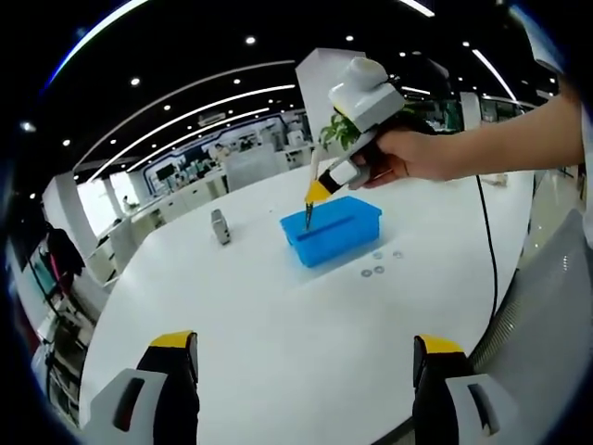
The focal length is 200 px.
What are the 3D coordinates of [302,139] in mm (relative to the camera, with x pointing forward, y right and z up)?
(3290, -82, 1860)

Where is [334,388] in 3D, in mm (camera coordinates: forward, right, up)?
(157, 29, -153)

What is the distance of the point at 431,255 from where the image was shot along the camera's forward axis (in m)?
0.282

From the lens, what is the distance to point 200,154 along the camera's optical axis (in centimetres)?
415.2

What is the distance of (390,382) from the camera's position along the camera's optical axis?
5.74 inches

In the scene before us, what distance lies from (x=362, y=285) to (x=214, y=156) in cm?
520.2

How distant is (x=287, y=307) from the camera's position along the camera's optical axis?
0.889 feet

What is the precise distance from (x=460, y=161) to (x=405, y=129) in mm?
69

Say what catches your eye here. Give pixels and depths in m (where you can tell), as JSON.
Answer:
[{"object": "container", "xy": [338, 233], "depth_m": 0.318}, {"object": "tweezers", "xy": [308, 216]}]

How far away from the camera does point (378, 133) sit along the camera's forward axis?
17.6 cm

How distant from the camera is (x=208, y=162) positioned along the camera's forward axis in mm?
4330

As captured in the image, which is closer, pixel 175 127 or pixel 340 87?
pixel 340 87

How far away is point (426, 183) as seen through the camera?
54.4 centimetres

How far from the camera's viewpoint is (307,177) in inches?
34.41

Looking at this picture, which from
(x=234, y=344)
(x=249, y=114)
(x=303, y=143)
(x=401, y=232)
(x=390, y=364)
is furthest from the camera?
(x=249, y=114)

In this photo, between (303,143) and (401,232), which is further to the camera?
(303,143)

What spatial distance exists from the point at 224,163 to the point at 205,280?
138.0 cm

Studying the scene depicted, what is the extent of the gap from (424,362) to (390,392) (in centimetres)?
12.0
